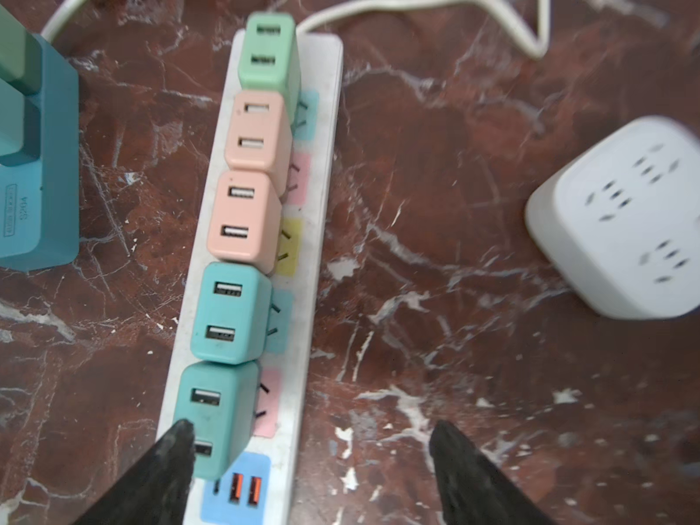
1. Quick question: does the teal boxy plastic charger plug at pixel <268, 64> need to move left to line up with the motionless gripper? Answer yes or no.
No.
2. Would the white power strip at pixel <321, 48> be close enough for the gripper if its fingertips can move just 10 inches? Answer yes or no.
Yes.
